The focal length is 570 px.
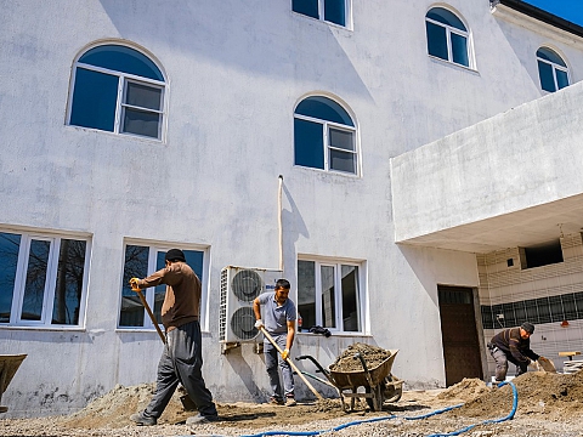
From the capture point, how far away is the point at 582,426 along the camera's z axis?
5.17 meters

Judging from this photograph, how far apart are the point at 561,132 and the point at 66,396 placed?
327 inches

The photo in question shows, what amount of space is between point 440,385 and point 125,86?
7927 millimetres

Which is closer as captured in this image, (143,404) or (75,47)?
(143,404)

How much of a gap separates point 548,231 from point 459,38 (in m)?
5.70

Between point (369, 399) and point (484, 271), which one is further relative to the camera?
point (484, 271)

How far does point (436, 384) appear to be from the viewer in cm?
1084

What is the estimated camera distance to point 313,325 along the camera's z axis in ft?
33.5

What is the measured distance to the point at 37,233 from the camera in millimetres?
8499

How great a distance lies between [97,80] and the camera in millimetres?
9449

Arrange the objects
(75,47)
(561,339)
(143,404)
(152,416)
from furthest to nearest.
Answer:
(561,339) > (75,47) > (143,404) > (152,416)

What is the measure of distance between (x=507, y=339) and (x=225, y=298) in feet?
15.1

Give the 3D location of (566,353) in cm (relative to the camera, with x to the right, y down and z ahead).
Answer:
(490, 242, 982)

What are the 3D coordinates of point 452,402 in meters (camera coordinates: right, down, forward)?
(2.33, 2.66, 8.07)

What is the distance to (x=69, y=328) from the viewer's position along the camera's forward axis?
321 inches

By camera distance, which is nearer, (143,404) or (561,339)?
(143,404)

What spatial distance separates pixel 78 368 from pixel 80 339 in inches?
15.6

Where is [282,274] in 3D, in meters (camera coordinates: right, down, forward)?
(-0.15, 0.97, 9.81)

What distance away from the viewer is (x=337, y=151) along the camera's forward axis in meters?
11.3

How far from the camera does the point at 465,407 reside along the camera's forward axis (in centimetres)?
633

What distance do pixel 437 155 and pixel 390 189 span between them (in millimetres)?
1314

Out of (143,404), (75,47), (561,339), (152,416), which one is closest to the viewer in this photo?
(152,416)

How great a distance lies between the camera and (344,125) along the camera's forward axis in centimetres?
1152
